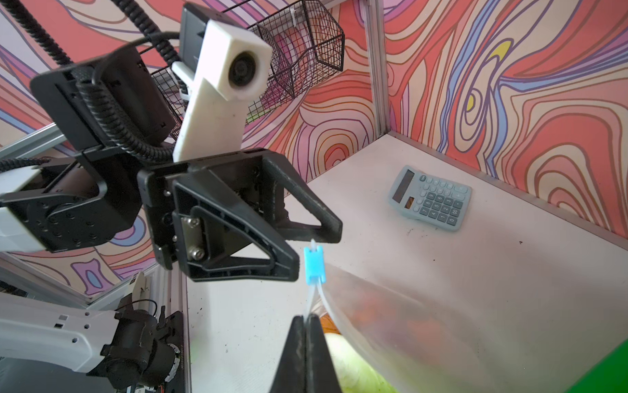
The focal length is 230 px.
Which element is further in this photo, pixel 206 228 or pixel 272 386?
pixel 206 228

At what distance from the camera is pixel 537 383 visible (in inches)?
11.67

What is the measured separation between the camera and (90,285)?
0.60 metres

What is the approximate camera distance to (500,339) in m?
0.33

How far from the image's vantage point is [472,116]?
0.52 metres

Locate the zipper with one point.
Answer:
[309, 300]

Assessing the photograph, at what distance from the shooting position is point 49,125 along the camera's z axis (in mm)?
418

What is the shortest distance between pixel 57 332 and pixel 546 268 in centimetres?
71.1

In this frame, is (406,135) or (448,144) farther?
(406,135)

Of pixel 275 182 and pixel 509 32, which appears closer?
pixel 275 182

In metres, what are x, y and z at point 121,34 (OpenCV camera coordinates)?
(-0.362, -0.285, 0.415)

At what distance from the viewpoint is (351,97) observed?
703 mm

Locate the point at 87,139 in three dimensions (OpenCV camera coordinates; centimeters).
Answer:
(-16.5, -3.9, 16.0)

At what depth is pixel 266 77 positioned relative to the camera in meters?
0.14

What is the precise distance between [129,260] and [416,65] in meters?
0.91

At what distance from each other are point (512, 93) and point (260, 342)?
0.64 metres

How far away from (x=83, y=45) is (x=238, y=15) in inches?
11.27

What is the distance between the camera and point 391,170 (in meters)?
0.63
